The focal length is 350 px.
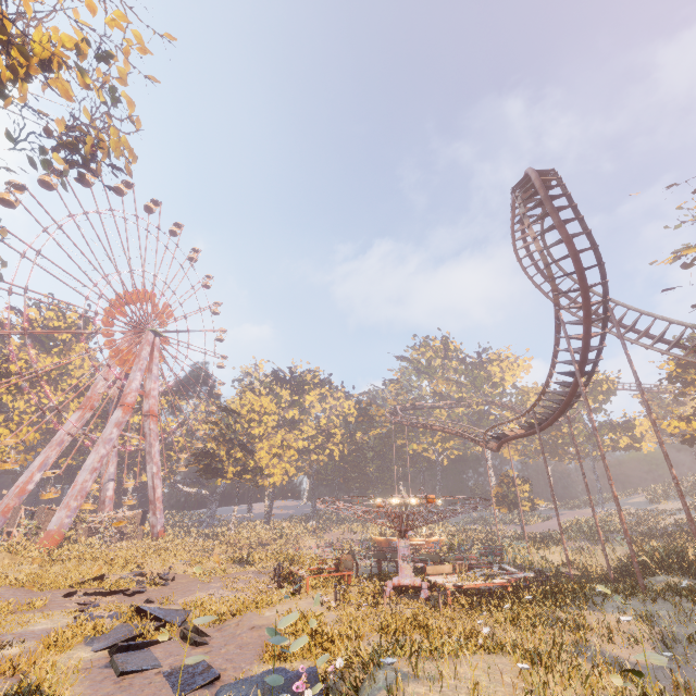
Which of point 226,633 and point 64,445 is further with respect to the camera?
point 64,445

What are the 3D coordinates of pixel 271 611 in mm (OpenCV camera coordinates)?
(-2752, 9467, 12492)

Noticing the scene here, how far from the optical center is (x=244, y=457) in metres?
42.3

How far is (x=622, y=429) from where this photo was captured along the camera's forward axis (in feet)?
159

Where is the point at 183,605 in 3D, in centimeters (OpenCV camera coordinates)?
(-653, 1019, 1379)

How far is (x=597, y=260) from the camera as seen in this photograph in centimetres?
1653

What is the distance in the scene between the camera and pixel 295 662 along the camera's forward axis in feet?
29.6

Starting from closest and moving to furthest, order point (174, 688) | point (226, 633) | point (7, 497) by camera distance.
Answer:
1. point (174, 688)
2. point (226, 633)
3. point (7, 497)

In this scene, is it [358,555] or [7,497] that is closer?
[358,555]

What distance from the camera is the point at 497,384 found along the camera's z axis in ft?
228

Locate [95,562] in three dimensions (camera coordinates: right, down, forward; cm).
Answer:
(-1799, 1529, 2477)

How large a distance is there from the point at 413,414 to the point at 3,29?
242ft

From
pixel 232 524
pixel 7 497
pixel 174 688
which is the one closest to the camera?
pixel 174 688

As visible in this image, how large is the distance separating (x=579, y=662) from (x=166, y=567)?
85.3ft

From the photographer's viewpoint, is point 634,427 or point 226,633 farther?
point 634,427

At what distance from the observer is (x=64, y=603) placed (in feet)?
49.1

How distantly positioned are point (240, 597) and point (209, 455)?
3299 cm

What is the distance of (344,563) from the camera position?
18.3m

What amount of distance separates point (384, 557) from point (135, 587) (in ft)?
46.1

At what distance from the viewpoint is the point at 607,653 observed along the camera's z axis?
27.0ft

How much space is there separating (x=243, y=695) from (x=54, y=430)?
74.5 metres

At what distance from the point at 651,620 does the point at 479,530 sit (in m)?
43.5

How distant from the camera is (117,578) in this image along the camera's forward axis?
19547 mm
